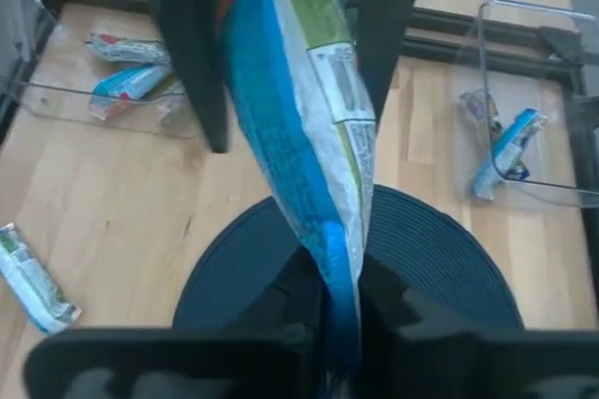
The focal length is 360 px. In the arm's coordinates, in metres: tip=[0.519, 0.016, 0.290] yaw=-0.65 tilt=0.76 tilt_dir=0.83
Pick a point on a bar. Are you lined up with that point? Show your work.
Bar: at (303, 144)
Spot straight below the gripper: (326, 259)
Offset right in the picture ≈ -0.011 m
Offset up in the picture ≈ 0.021 m
Picture right, in the arm's axes = (cos(yaw), sin(yaw)) = (cos(-0.65), sin(-0.65)) = (0.796, -0.605)
Picture up, in the arm's axes = (-sin(yaw), cos(yaw)) = (0.605, 0.796)
Move = offset right · picture right + offset up · picture up = -0.011 · (0.796, -0.605) + 0.021 · (0.605, 0.796) = (0.004, 0.023) m
New position = tip + move = (0.519, 0.016) + (0.004, 0.023) = (0.523, 0.039) m
Distance to move = √(0.004² + 0.023²) = 0.023 m
Lined up (within 0.02 m)? 0.023 ≥ 0.02, so no
